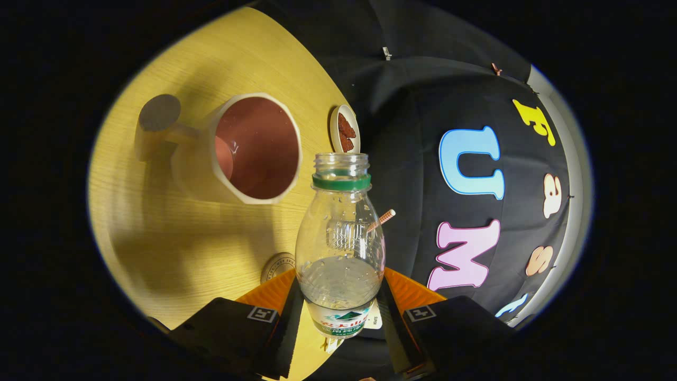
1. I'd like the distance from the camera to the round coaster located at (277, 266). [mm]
About 238 mm.
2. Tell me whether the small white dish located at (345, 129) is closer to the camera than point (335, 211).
Nope.
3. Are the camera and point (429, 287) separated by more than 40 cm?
Yep.
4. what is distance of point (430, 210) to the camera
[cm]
About 53.7 cm.
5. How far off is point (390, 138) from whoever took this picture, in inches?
About 24.1 in.
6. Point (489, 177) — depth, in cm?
About 46.1 cm.
